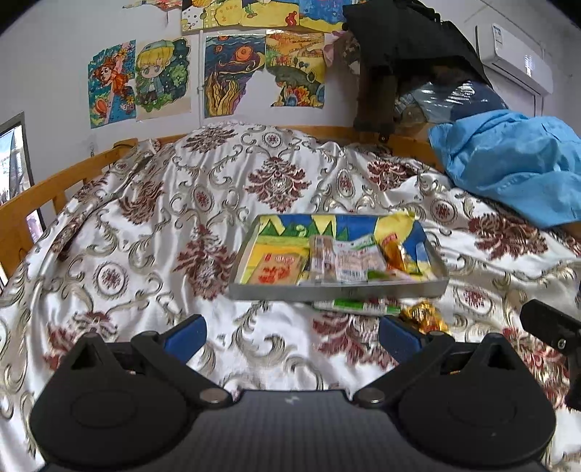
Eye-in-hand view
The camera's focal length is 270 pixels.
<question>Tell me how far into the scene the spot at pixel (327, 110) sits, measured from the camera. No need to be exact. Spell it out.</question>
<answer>one hundred ten centimetres</answer>
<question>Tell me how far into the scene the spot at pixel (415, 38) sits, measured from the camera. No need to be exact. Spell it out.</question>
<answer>fifty-eight centimetres</answer>
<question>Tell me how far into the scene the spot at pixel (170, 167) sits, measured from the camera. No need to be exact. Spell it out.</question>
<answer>sixty-six centimetres</answer>
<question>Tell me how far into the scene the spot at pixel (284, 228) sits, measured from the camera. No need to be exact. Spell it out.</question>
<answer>sixty-one centimetres</answer>
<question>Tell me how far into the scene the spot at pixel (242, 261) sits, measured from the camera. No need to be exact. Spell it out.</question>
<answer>forty-eight centimetres</answer>
